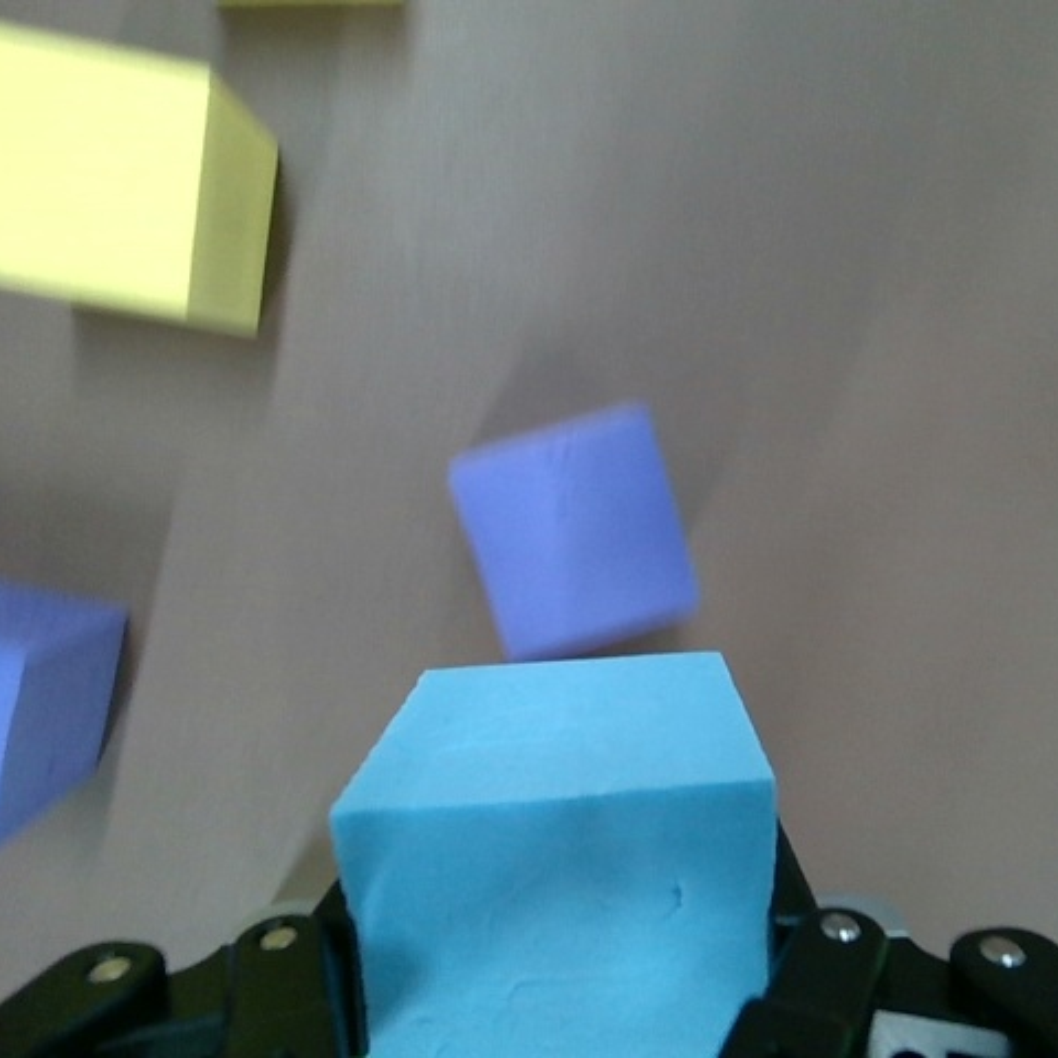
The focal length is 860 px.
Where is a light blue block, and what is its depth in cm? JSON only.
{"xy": [554, 832], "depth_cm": 11.5}
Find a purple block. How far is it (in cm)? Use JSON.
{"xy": [20, 660], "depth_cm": 23.7}
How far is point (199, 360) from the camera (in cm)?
28.2
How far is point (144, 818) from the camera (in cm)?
30.2
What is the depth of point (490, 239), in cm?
28.8
